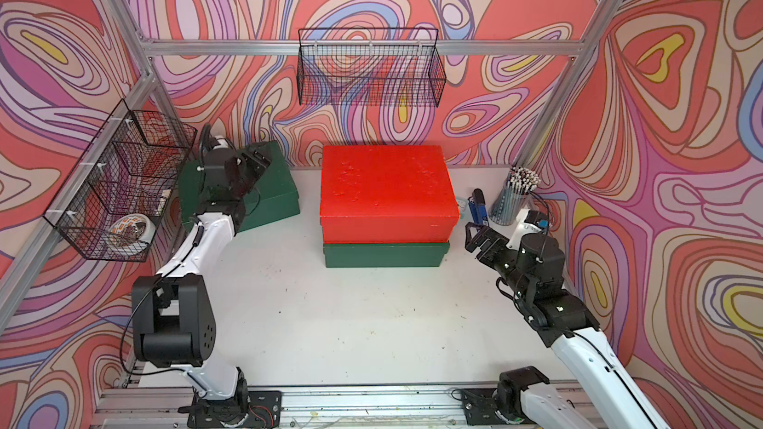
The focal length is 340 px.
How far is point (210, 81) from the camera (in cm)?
100.3
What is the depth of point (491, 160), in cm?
126.2
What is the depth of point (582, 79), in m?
0.94
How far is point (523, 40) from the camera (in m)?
0.92
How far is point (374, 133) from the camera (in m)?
1.16
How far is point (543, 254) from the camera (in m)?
0.54
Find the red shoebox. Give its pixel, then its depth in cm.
(367, 195), 86.9 cm
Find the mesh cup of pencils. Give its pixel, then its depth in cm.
(510, 205), 100.4 cm
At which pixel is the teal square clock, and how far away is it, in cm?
(463, 209), 107.9 cm
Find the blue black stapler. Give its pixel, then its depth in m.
(477, 204), 1.076 m
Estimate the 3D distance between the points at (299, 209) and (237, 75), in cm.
44.5
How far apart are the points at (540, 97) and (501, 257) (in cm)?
66.3
